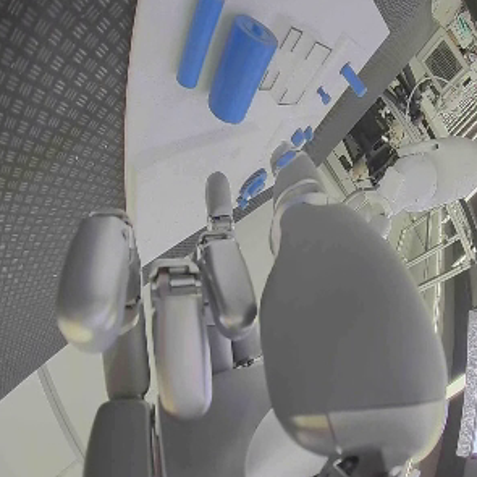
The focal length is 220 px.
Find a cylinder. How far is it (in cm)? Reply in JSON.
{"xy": [251, 46], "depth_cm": 11.3}
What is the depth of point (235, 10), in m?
0.11
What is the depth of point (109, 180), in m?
0.15
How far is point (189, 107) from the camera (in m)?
0.16
